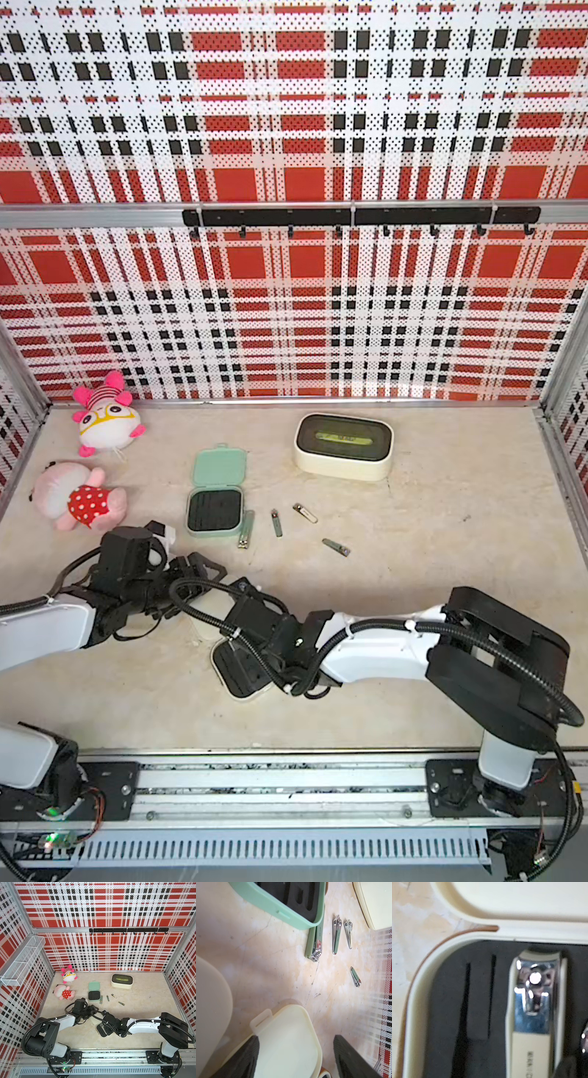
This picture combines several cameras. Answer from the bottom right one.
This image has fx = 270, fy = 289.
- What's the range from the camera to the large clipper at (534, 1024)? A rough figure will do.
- 11 cm
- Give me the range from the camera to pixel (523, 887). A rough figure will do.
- 12 cm
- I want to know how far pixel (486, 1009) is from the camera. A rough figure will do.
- 12 cm
